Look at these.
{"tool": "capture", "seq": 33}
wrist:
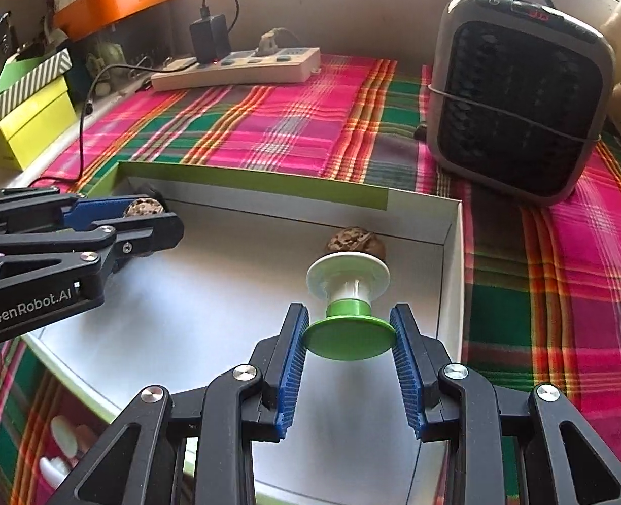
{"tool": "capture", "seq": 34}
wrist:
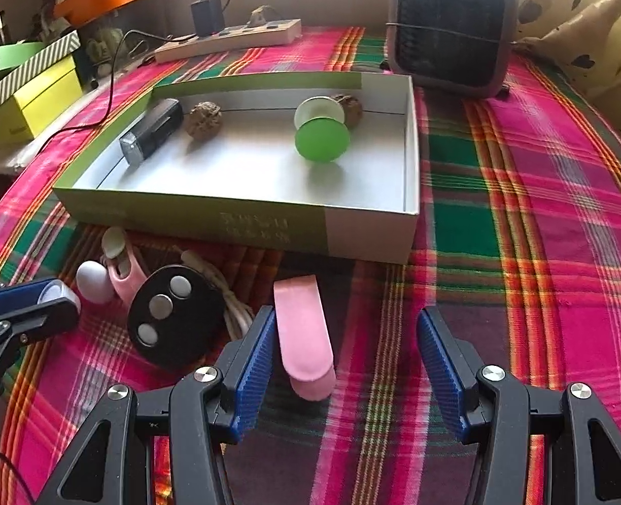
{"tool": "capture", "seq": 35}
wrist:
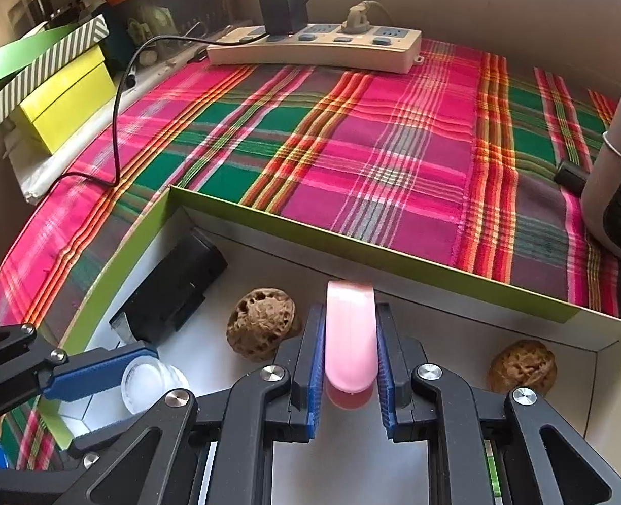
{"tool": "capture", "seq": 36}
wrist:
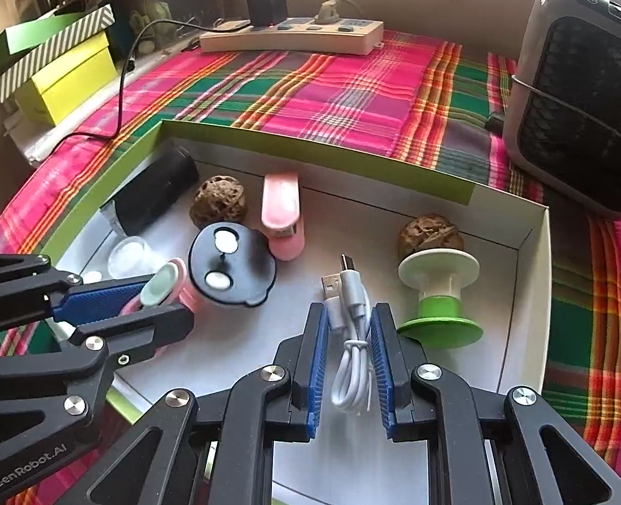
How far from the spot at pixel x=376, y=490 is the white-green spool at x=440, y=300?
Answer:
The real-world distance between the white-green spool at x=440, y=300 and the spot at pixel x=376, y=490 is approximately 7.8 cm.
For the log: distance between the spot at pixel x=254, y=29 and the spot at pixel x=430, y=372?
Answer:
The segment joining the spot at pixel x=254, y=29 and the spot at pixel x=430, y=372 has a length of 42.6 cm.
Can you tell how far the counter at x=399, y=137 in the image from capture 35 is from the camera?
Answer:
The camera is separated from the counter at x=399, y=137 in the image from capture 35 by 19.8 cm.
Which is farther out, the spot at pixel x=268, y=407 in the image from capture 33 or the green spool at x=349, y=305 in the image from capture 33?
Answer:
From the camera's viewpoint, the farther of the spot at pixel x=268, y=407 in the image from capture 33 and the green spool at x=349, y=305 in the image from capture 33 is the green spool at x=349, y=305 in the image from capture 33.
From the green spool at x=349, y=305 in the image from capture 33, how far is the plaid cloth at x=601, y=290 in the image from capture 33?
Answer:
From the green spool at x=349, y=305 in the image from capture 33 to the plaid cloth at x=601, y=290 in the image from capture 33 it is 17.0 cm.
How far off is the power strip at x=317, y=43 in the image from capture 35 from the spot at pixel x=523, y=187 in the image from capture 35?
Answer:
The spot at pixel x=523, y=187 in the image from capture 35 and the power strip at x=317, y=43 in the image from capture 35 are 23.8 cm apart.
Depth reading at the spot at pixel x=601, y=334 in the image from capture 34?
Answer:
The spot at pixel x=601, y=334 in the image from capture 34 lies at roughly 10.4 cm from the camera.
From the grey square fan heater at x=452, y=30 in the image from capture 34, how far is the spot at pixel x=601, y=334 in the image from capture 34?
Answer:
distance from the grey square fan heater at x=452, y=30 in the image from capture 34 to the spot at pixel x=601, y=334 in the image from capture 34 is roughly 25.2 cm
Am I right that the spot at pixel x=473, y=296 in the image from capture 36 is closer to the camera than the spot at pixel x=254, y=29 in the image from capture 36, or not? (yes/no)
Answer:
Yes
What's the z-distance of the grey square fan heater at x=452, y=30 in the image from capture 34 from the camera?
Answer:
The camera is separated from the grey square fan heater at x=452, y=30 in the image from capture 34 by 19.4 cm.
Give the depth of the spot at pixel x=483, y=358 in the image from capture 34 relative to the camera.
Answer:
The image puts the spot at pixel x=483, y=358 in the image from capture 34 at a depth of 11.3 cm.
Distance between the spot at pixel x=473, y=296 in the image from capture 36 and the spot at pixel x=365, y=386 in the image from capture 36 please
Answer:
Straight-line distance, the spot at pixel x=473, y=296 in the image from capture 36 to the spot at pixel x=365, y=386 in the image from capture 36: 6.5 cm.
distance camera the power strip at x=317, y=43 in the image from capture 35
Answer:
Relative to the camera, the power strip at x=317, y=43 in the image from capture 35 sits at a depth of 26.5 cm.
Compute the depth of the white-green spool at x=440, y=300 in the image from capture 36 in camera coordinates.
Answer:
From the lens, the white-green spool at x=440, y=300 in the image from capture 36 is about 10.6 cm away.
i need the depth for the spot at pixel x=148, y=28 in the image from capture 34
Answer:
The camera is separated from the spot at pixel x=148, y=28 in the image from capture 34 by 49.4 cm.
